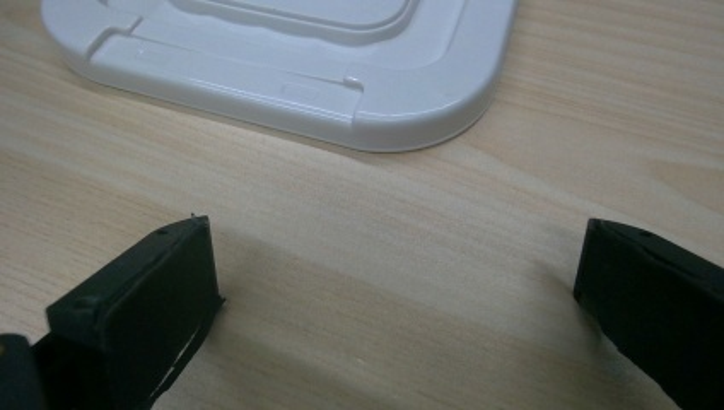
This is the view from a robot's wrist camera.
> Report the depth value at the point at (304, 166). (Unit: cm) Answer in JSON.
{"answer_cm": 11.5}
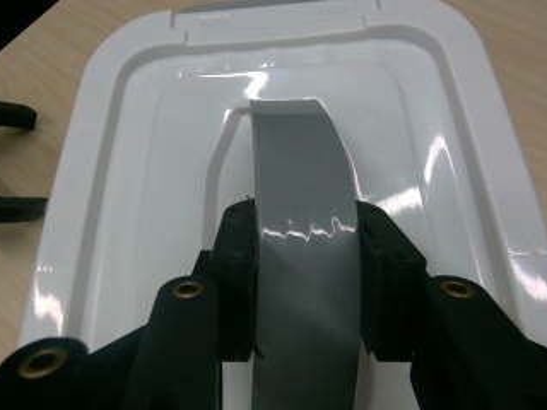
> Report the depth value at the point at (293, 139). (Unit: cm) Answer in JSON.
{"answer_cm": 10.1}
